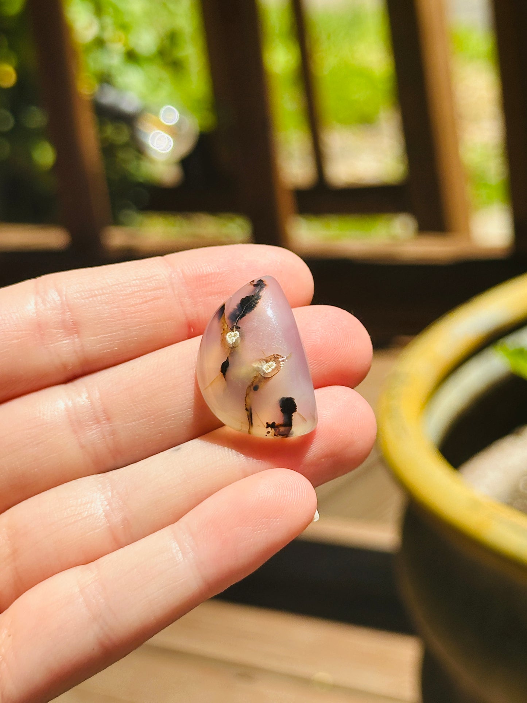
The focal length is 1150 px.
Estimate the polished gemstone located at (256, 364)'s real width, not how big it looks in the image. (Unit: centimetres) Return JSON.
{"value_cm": 2.0}

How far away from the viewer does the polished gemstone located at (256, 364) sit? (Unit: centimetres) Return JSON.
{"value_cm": 21.4}

